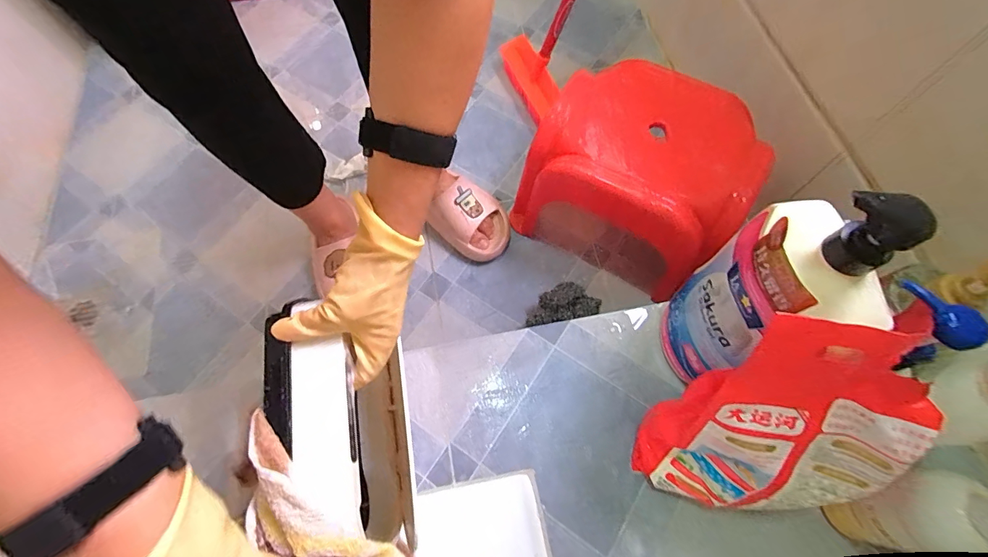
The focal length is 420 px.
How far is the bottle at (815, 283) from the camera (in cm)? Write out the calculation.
Edges: (667, 305), (934, 233)
Actual span ≈ 26.4 cm
Span in pixels = sqrt((934 - 667)^2 + (305 - 233)^2) = 277 px
Distance = focal length * actual span / span in pixels = 420 * 26.4 / 277 = 40.0 cm
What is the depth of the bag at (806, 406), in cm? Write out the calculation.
Edges: (635, 440), (944, 415)
Actual span ≈ 28.0 cm
Span in pixels = sqrt((944 - 635)^2 + (440 - 415)^2) = 310 px
Distance = focal length * actual span / span in pixels = 420 * 28.0 / 310 = 37.9 cm
